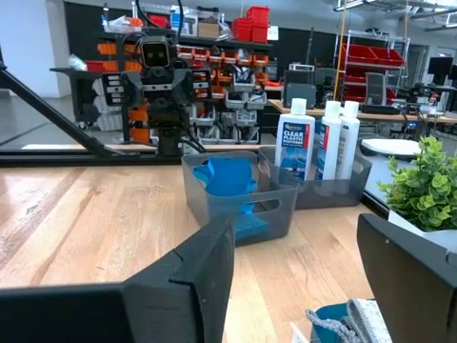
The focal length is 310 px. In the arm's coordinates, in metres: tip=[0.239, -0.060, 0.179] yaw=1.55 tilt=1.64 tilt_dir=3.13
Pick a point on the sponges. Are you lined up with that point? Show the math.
Sponges: pixel (225, 179)
Spot straight below the gripper: below the image
Gap right in the image ≈ -0.079 m
Gap up in the image ≈ 0.351 m
Image right, in the arm's axes = (cos(yaw), sin(yaw)) = (cos(1.55), sin(1.55)) = (0.021, 1.000)
Image up, in the arm's axes = (-sin(yaw), cos(yaw)) = (-1.000, 0.021)
Move = gap right × image right + gap up × image up = -0.079 × (0.021, 1.000) + 0.351 × (-1.000, 0.021) = (-0.353, -0.072) m
Target = tip + move = (0.239, -0.060) + (-0.353, -0.072) = (-0.114, -0.132) m
Distance to move = √((-0.353)² + (-0.072)²) = 0.360 m
Lined up (within 0.02 m)? 0.360 ≥ 0.02, so no
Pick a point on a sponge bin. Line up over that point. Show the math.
Sponge bin: pixel (280, 214)
Spot straight below the gripper: below the image
Gap right in the image ≈ 0.008 m
Gap up in the image ≈ 0.305 m
Image right, in the arm's axes = (cos(yaw), sin(yaw)) = (cos(1.55), sin(1.55)) = (0.021, 1.000)
Image up, in the arm's axes = (-sin(yaw), cos(yaw)) = (-1.000, 0.021)
Move = gap right × image right + gap up × image up = 0.008 × (0.021, 1.000) + 0.305 × (-1.000, 0.021) = (-0.305, 0.014) m
Target = tip + move = (0.239, -0.060) + (-0.305, 0.014) = (-0.066, -0.046) m
Distance to move = √((-0.305)² + 0.014²) = 0.305 m
Lined up before moving (within 0.02 m)? 0.305 ≥ 0.02, so no
